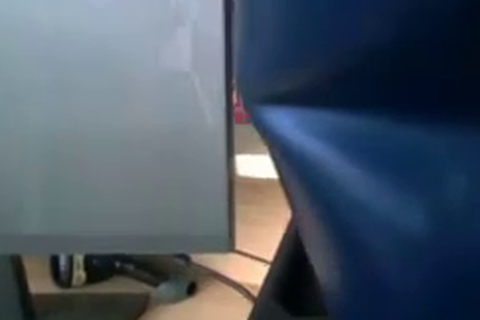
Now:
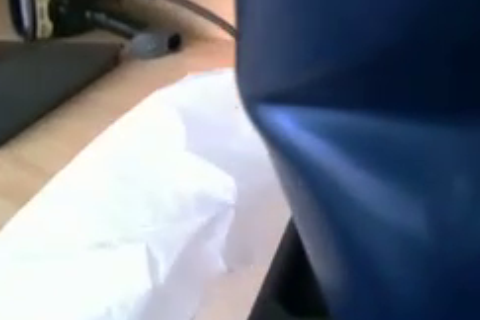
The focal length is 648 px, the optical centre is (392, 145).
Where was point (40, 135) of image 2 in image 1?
out of view
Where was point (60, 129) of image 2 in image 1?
out of view
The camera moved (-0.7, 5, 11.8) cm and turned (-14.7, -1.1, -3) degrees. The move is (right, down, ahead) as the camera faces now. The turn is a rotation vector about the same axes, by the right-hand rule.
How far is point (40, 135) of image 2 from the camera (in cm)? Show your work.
Match in image 1: out of view, so can't triangulate
Depth by eye ~ 42.2 cm
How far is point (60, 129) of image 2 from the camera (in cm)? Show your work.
Match in image 1: out of view, so can't triangulate
Depth by eye ~ 43.1 cm
